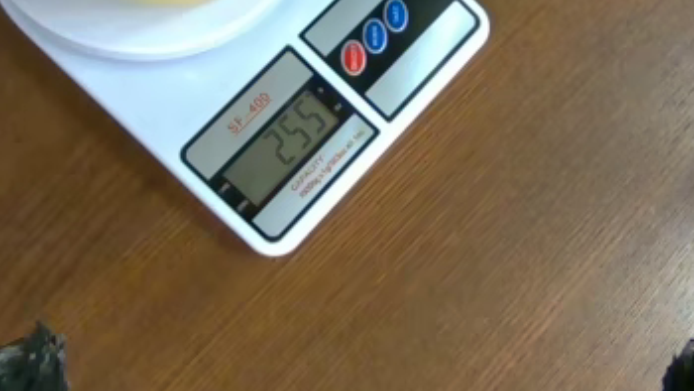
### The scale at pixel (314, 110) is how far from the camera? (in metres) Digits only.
0.281

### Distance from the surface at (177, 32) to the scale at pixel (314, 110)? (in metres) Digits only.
0.065

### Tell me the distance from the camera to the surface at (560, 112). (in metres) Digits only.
0.308

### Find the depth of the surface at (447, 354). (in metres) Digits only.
0.286

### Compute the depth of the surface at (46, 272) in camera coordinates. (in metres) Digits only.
0.282

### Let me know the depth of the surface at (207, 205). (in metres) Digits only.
0.290

